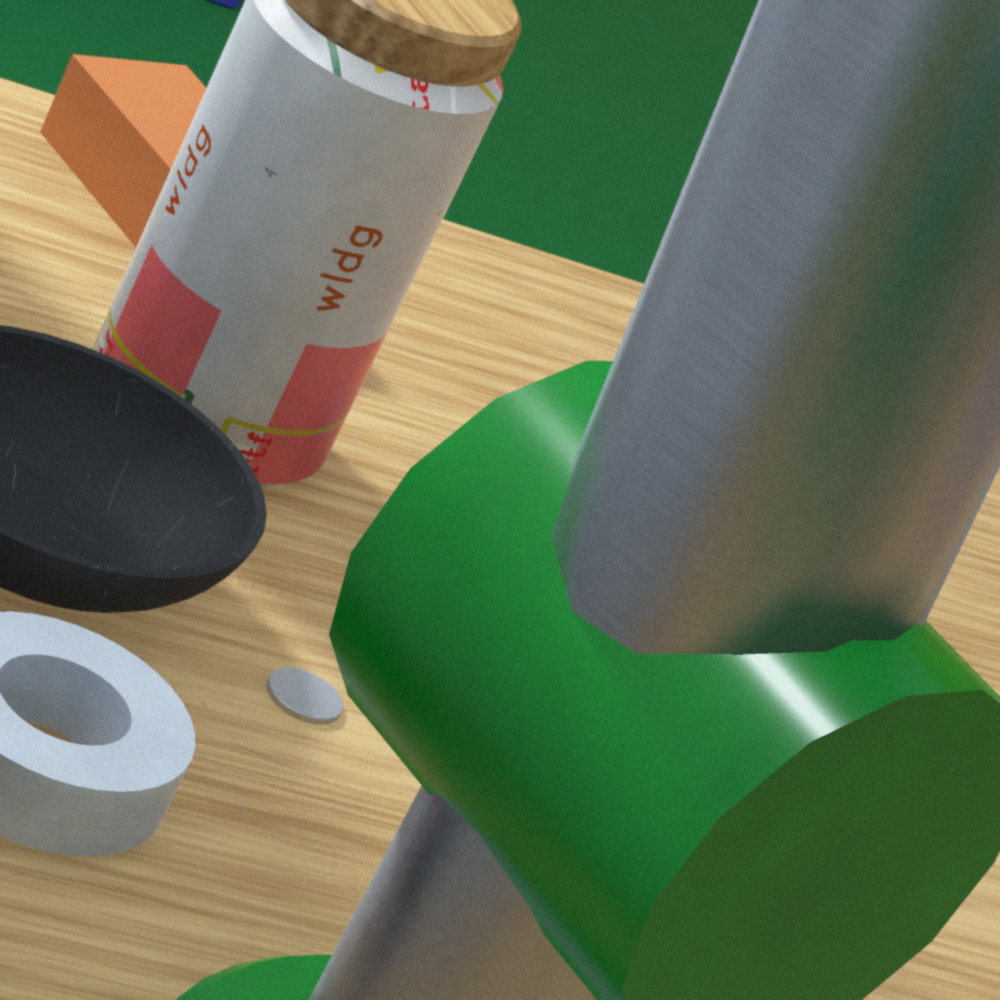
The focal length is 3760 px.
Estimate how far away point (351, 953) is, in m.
0.714
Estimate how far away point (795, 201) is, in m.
0.603
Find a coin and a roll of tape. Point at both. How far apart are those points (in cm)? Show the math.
Coin: pixel (304, 696), depth ~ 92.4 cm
Roll of tape: pixel (108, 732), depth ~ 85.8 cm
Gap across the image ~ 4.2 cm
Depth gap = 92.4 - 85.8 = 6.6 cm
Total distance = sqrt(gap across the image**2 + depth gap**2) = sqrt(4.2**2 + 6.6**2) = 7.8 cm
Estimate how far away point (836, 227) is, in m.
0.600
